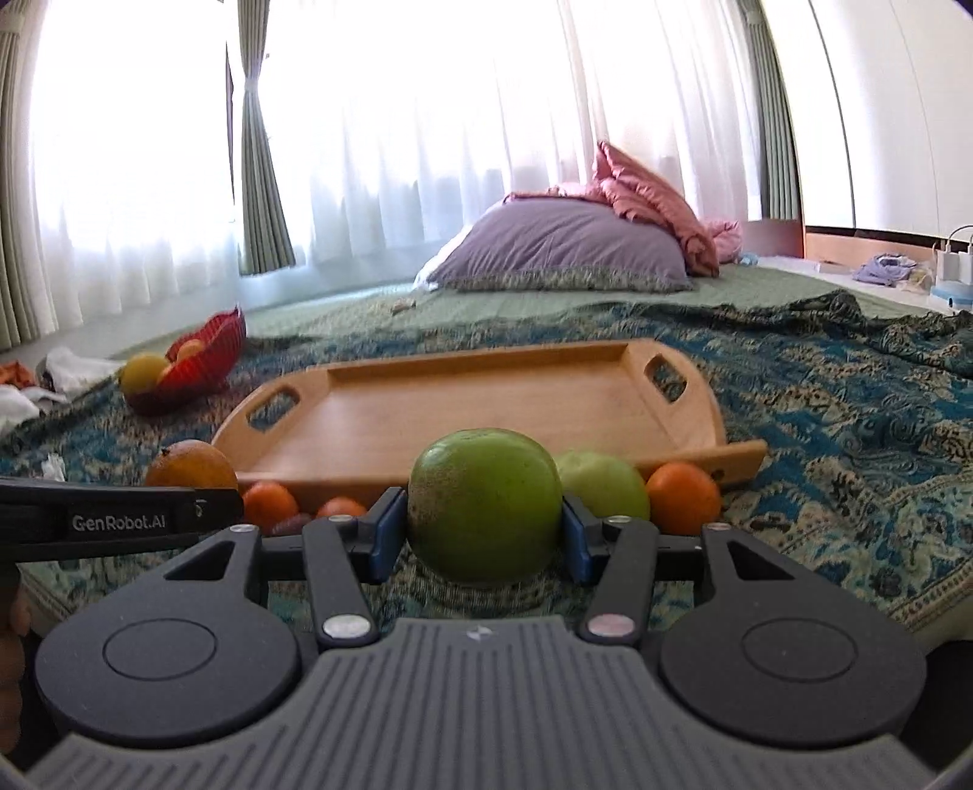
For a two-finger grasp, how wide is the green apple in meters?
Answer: 0.041 m.
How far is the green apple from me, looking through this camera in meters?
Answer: 0.109 m.
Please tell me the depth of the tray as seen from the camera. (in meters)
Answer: 0.359 m.
